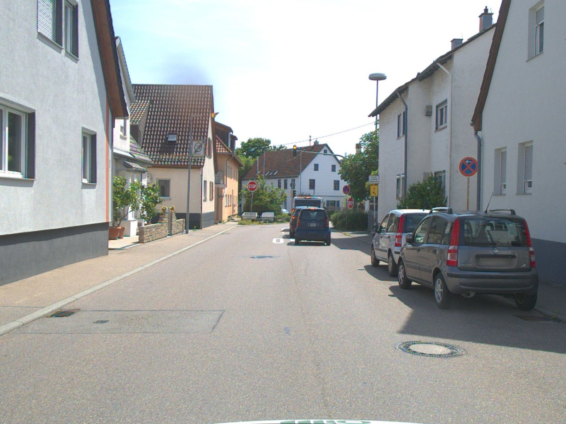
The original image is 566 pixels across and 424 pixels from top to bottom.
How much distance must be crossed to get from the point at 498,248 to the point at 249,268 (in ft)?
23.3

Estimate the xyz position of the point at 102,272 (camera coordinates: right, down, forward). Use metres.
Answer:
(-4.06, 1.31, 12.93)

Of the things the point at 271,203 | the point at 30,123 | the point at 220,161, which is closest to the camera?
the point at 30,123

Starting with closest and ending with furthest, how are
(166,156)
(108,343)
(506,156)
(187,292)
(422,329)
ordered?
(108,343) < (422,329) < (187,292) < (506,156) < (166,156)

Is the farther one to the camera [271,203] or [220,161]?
[271,203]

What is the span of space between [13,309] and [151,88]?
34.3 metres

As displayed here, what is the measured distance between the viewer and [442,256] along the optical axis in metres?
9.05

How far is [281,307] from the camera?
28.8 feet

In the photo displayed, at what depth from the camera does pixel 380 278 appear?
42.1 ft

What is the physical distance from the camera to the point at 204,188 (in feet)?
126

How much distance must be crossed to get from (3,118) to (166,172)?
26.6m

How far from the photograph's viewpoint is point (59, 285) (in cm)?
1077

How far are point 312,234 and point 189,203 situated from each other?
14832 mm

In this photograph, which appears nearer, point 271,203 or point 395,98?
point 395,98

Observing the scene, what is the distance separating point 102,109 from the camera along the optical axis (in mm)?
15856

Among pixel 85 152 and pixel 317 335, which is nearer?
pixel 317 335

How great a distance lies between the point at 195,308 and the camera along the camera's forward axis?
8785 mm

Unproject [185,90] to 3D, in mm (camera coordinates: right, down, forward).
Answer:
(-6926, -8251, 40704)

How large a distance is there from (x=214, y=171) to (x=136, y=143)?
529 inches

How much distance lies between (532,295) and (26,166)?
31.6 feet

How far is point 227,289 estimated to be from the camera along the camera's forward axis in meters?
10.6

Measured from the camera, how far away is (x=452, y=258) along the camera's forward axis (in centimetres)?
884

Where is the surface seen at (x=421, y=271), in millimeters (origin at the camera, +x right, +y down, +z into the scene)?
(2459, 1007, 10105)
